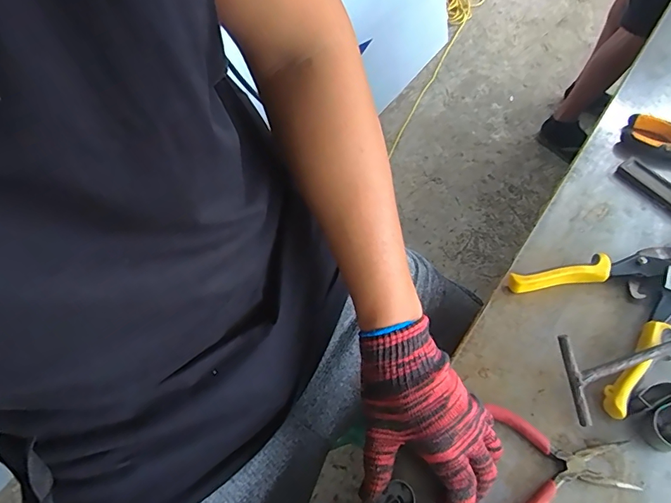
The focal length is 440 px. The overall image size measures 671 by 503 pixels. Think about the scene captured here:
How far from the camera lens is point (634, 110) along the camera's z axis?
1.894 feet

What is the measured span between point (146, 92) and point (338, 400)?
1.154 ft

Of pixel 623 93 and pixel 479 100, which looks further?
pixel 479 100

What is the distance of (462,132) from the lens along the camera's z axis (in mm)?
1592

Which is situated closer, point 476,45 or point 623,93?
point 623,93

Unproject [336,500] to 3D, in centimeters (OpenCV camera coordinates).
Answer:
(0.4, 59.6, 106.6)

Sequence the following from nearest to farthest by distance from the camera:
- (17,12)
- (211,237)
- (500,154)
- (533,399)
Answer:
(17,12), (211,237), (533,399), (500,154)

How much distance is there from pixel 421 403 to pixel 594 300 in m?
0.241

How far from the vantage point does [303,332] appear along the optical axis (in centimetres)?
40.8

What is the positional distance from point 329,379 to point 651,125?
1.654 feet

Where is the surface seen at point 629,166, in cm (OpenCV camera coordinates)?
(36.5, -10.5, 51.9)

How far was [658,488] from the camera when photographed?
0.354 m

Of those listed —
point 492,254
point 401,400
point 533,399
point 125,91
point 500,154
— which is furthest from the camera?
point 500,154

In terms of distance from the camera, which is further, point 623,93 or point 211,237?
point 623,93

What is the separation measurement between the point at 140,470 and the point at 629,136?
0.644 metres

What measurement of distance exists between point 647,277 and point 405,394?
298 mm

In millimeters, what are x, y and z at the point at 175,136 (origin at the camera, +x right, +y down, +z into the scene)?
(-77, -56, 225)

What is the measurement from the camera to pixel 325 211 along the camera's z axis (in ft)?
1.163

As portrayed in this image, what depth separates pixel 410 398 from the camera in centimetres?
33.8

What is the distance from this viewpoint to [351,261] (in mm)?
355

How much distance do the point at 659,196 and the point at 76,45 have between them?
577mm

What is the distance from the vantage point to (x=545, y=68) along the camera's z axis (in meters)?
1.702

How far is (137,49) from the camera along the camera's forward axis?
0.637 feet
